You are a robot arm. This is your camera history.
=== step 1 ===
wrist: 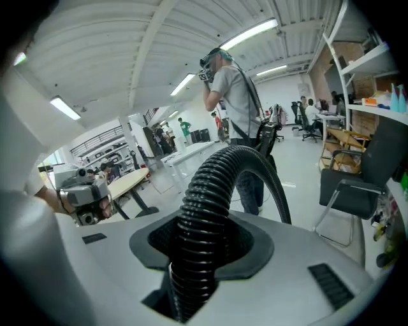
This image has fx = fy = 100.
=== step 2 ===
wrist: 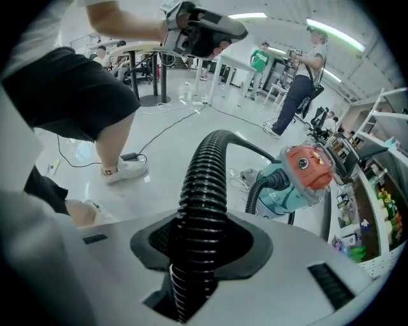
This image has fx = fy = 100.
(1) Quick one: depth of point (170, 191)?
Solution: 0.51 m
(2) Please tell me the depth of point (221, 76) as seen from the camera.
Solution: 4.33 m
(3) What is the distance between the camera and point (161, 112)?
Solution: 1.03 m
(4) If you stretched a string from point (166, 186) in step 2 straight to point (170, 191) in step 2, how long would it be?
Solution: 0.04 m
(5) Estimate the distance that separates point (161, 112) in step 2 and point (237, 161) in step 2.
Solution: 0.99 m
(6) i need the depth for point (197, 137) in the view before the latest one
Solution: 5.84 m
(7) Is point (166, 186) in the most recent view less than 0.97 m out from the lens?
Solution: yes
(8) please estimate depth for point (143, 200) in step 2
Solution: 0.45 m
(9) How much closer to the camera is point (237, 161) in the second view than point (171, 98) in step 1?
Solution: 3.35 m
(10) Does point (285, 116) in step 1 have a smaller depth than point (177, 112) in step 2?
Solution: no
